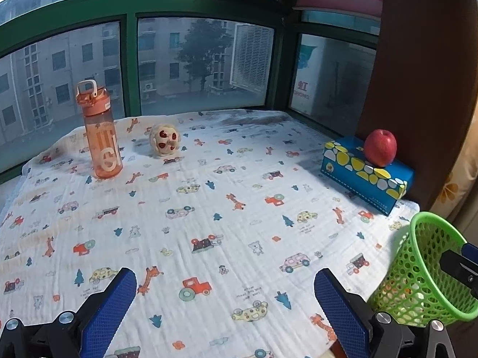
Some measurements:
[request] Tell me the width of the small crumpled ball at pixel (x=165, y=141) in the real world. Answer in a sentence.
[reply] The physical width of the small crumpled ball at pixel (x=165, y=141) comes out to 80 millimeters.
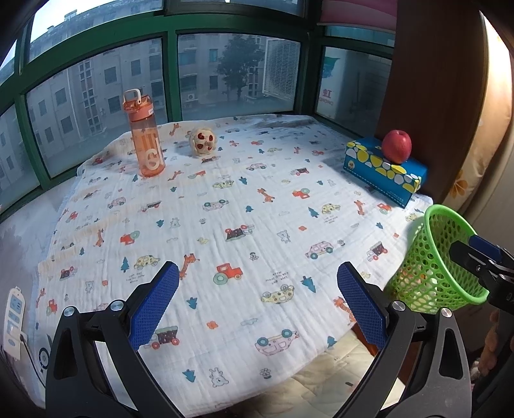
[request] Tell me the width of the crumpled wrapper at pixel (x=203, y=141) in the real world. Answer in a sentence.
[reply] The physical width of the crumpled wrapper at pixel (x=203, y=141) comes out to 75 millimeters.
